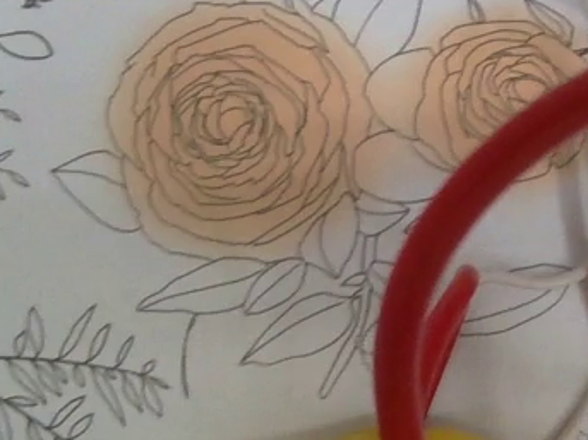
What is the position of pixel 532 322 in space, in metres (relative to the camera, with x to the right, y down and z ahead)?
(0.035, 0.015, 0.094)

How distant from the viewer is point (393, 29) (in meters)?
0.103

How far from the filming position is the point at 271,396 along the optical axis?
3.88 inches

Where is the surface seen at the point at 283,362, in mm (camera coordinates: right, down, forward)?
(-1, 21, 99)

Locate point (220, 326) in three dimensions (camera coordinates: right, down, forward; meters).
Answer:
(-0.011, 0.016, 0.101)

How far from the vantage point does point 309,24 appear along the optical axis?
4.12 inches

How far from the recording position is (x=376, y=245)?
99 mm

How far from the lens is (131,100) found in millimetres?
107

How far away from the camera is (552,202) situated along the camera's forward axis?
0.314ft

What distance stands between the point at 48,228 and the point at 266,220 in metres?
0.033

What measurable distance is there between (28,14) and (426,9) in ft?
0.205

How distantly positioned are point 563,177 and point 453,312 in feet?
0.087

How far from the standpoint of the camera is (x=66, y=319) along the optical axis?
105 mm

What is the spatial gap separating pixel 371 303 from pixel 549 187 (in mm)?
32

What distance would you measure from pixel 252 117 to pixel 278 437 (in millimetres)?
48

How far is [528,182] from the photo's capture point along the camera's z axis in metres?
0.097

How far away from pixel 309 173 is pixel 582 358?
4.9cm

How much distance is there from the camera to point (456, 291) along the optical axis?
0.095 metres
